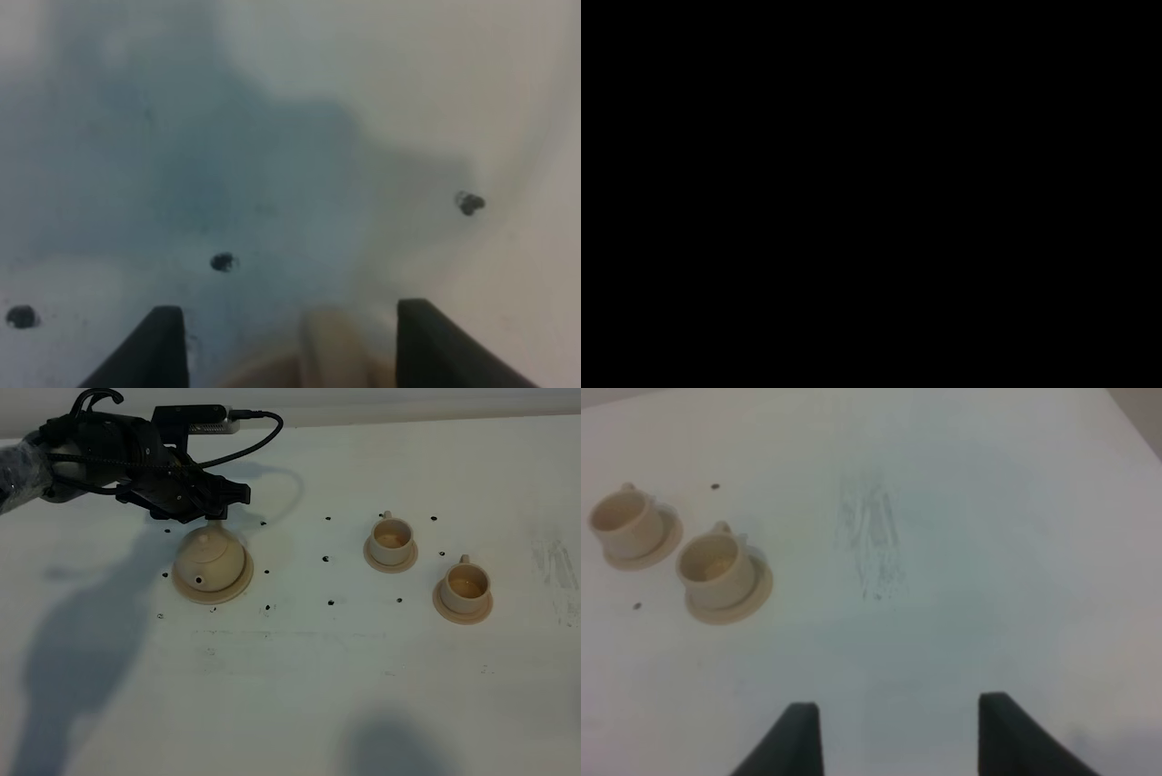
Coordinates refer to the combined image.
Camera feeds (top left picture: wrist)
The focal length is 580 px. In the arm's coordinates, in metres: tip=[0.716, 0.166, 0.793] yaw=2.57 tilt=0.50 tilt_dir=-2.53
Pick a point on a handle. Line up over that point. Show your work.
Handle: pixel (334, 353)
Where the gripper would land: (256, 289)
Offset right in the image ~ 0.021 m
Offset up in the image ~ -0.018 m
Image right, in the arm's axes = (cos(yaw), sin(yaw)) = (cos(2.57), sin(2.57)) = (-0.841, 0.541)
Image up, in the arm's axes = (-sin(yaw), cos(yaw)) = (-0.541, -0.841)
Move = offset right * image right + offset up * image up = 0.021 * (-0.841, 0.541) + (-0.018) * (-0.541, -0.841) = (-0.008, 0.026) m
Goal = tip + move = (0.716, 0.166) + (-0.008, 0.026) = (0.708, 0.192) m
Distance to move = sqrt((-0.008)**2 + 0.026**2) = 0.027 m
Lined up to begin with (within 0.02 m)? 0.027 >= 0.02, so no
